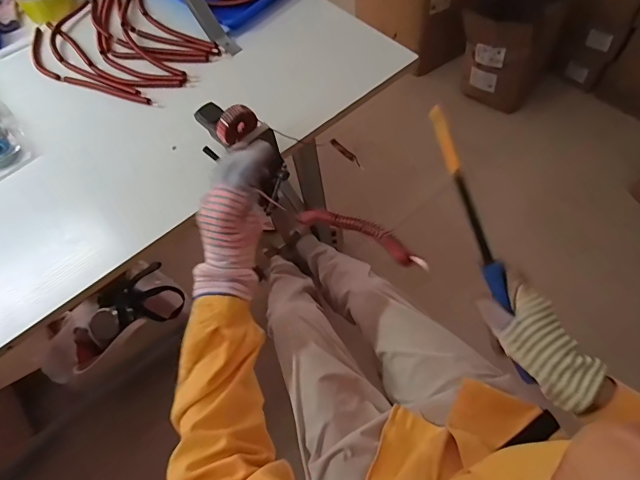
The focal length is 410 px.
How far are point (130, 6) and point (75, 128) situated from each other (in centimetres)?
32.0

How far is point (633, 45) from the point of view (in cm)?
130.9

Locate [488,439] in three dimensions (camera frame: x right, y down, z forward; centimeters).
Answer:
(22.4, 26.5, 54.8)

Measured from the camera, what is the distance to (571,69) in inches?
58.65

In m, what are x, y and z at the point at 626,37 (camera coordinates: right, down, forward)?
(0.966, -0.639, 1.302)

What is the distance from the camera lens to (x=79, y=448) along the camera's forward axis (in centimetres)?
103.4

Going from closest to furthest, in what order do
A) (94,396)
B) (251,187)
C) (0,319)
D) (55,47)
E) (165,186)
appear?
(251,187), (0,319), (165,186), (55,47), (94,396)

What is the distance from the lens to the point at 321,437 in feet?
1.884

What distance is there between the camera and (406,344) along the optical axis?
0.655 m

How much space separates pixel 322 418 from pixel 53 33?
86.3 centimetres

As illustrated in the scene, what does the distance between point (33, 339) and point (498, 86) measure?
1.555 m

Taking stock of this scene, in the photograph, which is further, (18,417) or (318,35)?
(18,417)

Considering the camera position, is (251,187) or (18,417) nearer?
(251,187)

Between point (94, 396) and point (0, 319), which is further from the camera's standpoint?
point (94, 396)

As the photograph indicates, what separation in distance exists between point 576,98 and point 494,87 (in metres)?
0.377

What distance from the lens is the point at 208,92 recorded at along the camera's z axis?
683 millimetres

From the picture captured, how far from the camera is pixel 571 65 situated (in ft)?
4.871

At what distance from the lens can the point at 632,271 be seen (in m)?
1.471

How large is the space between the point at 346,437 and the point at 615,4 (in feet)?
4.827

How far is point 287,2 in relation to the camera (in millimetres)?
760

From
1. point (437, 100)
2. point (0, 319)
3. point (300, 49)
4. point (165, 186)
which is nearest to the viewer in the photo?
point (0, 319)

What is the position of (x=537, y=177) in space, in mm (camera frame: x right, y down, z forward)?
(865, -250, 1642)

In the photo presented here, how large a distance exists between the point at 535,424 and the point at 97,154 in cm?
74.5
